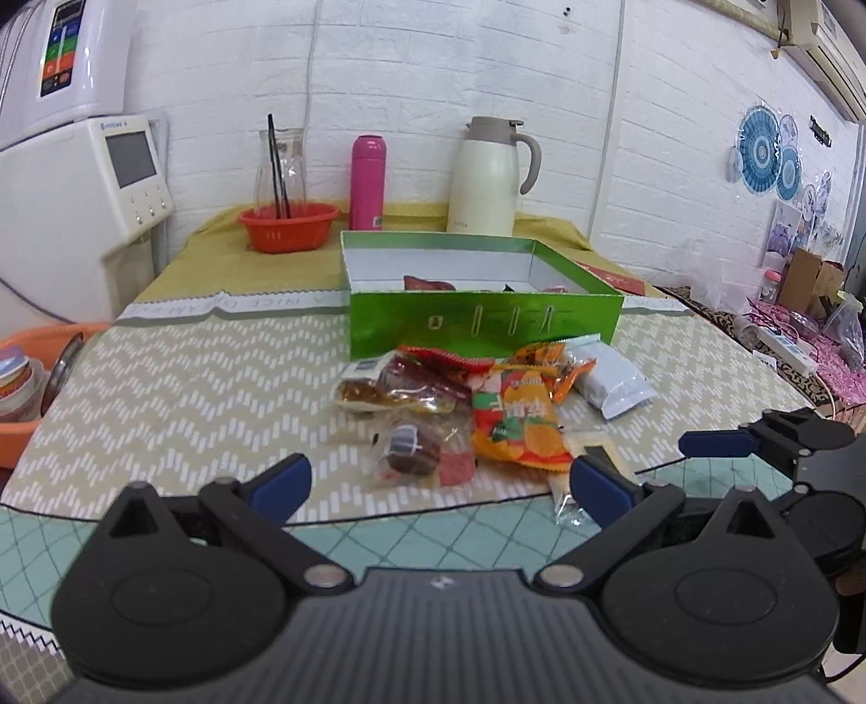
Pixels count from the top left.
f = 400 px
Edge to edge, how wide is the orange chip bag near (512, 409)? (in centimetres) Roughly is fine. Approximately 6 centimetres.
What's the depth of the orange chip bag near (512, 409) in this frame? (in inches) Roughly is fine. Depth: 11 inches.
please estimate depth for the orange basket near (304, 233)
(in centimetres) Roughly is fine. Looks like 60 centimetres.
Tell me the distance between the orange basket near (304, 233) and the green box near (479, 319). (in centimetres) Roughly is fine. Estimated: 39 centimetres.
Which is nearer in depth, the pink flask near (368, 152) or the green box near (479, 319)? I'd say the green box.
